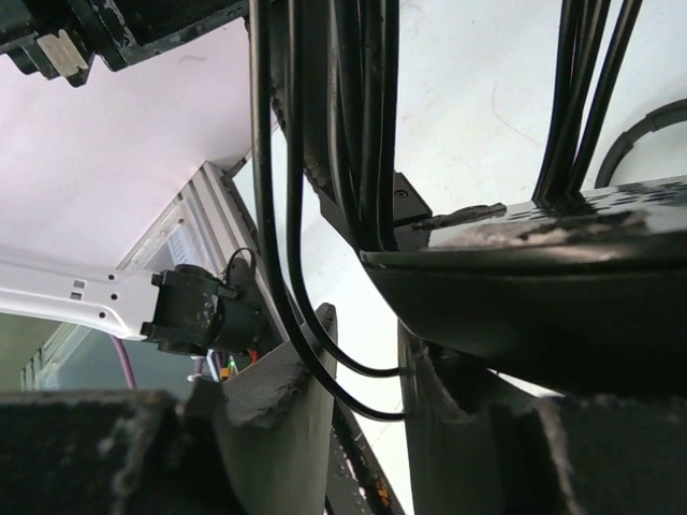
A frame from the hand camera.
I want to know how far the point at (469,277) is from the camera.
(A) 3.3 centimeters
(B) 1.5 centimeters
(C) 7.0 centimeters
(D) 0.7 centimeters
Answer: (C)
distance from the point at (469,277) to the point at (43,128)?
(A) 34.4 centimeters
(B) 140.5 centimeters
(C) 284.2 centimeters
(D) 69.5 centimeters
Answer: (D)
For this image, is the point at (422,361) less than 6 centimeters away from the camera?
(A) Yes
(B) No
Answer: (B)
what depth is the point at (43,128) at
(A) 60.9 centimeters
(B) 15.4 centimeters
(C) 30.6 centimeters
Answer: (A)
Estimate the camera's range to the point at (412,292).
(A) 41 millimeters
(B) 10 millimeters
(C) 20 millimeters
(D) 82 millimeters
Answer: (D)
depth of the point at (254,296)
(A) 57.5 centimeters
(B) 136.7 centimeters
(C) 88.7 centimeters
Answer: (A)
